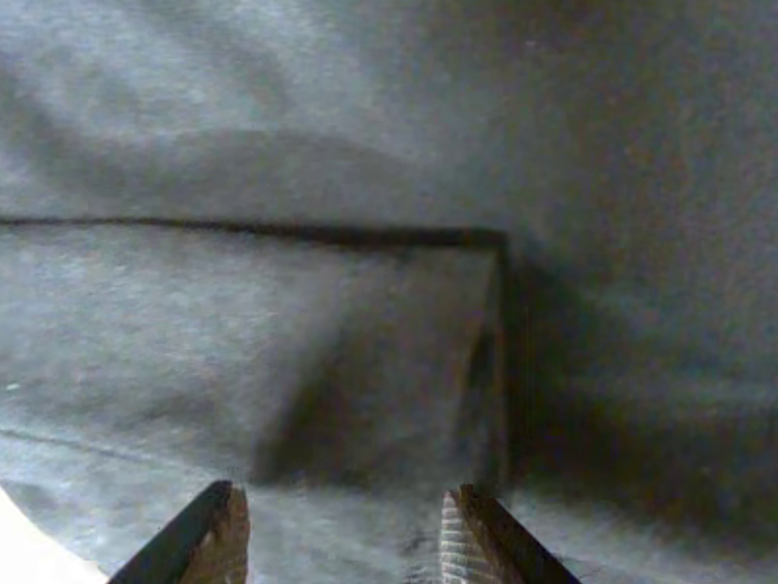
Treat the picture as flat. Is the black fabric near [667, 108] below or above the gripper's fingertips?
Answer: The black fabric near [667, 108] appears above the gripper's fingertips in the picture.
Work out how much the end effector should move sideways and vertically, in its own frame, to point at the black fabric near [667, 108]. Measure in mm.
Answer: It's 52mm right and 55mm up in the gripper's frame.
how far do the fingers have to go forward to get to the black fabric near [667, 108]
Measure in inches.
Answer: About 1.3in, forward only.
